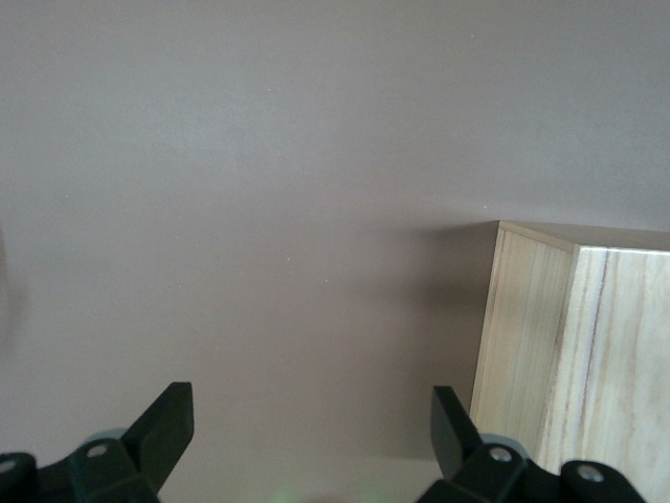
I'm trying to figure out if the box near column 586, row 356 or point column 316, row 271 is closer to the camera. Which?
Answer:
The box near column 586, row 356 is nearer.
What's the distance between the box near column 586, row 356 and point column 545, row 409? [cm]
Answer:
7.2 centimetres
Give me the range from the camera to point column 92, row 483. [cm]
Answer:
Roughly 9.2 centimetres from the viewpoint.
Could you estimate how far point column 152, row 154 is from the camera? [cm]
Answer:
59.7 centimetres.
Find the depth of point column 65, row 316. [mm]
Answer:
648 millimetres, roughly.
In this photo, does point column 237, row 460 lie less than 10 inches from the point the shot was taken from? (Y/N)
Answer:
N
